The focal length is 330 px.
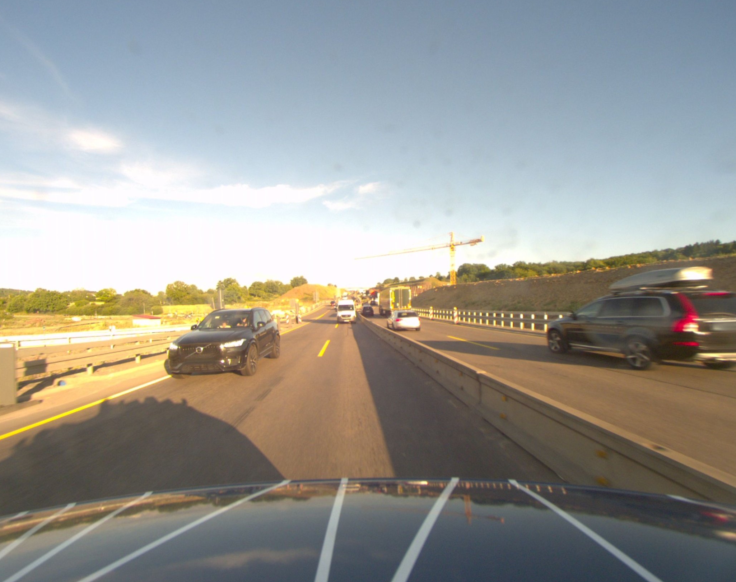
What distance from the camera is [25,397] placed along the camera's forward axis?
632 centimetres

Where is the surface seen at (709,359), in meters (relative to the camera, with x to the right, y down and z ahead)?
(5.91, 1.23, 6.09)

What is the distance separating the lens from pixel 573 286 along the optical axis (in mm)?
31166

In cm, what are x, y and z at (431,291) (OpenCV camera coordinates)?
(1481, 27, 8031)

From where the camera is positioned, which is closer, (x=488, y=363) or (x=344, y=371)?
(x=344, y=371)

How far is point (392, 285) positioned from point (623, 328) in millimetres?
32956

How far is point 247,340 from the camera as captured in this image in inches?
310

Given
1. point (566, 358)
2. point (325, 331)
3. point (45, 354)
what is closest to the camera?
point (45, 354)

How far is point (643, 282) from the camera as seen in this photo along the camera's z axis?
23999 mm

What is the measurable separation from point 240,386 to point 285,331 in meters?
19.1

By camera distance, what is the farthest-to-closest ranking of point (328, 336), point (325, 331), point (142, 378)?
1. point (325, 331)
2. point (328, 336)
3. point (142, 378)

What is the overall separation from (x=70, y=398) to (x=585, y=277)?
35925 millimetres

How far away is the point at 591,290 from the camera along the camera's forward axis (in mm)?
28154

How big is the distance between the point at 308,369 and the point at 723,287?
29.1ft

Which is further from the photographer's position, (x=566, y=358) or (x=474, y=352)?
(x=474, y=352)

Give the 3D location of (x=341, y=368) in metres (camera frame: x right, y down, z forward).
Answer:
(-0.82, 2.27, 9.40)

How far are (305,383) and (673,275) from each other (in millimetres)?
26141

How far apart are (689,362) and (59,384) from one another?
13.6 meters

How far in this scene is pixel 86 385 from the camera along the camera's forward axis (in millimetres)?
7642

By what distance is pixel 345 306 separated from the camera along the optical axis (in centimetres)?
3616

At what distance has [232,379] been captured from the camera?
8.05 m

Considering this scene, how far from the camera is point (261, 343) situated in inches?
344

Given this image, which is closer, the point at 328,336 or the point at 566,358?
the point at 566,358
